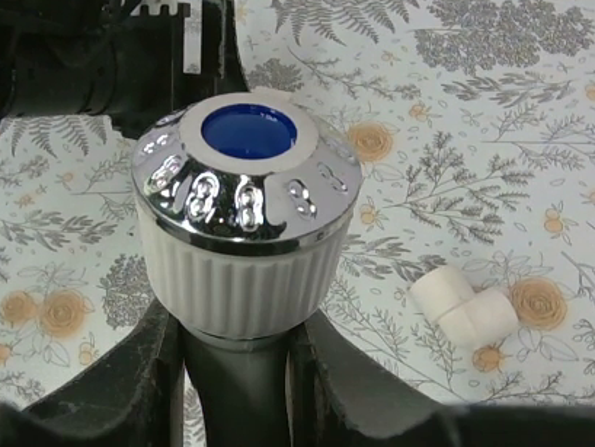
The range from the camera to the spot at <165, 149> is 4 inches.
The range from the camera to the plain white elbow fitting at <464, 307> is 15 inches.
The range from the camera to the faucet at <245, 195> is 3 inches.
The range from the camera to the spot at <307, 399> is 4 inches.
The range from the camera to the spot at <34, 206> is 19 inches.
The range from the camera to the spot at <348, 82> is 20 inches.
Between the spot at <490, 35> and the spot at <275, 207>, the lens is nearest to the spot at <275, 207>.
